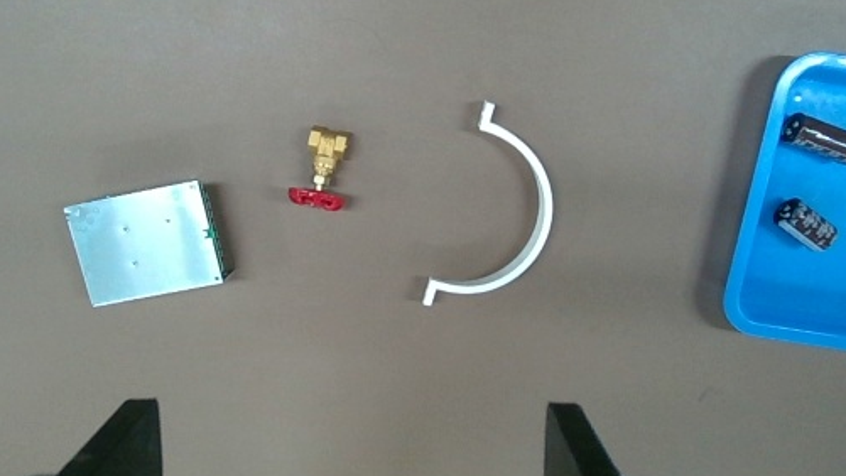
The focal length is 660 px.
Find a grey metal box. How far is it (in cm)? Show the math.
Position in the image: (146, 243)
Edges: (79, 257), (216, 230)
Span in pixels = √((216 − 79)² + (257 − 230)²) = 140 px
Physical span ≈ 13.3 cm
Depth = focal length × physical span / span in pixels = 660 × 13.3 / 140 = 62.7 cm
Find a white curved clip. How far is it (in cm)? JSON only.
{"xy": [487, 284], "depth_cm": 61.3}
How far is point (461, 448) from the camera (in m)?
0.665
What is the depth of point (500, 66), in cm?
60.3
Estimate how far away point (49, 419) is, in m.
0.669
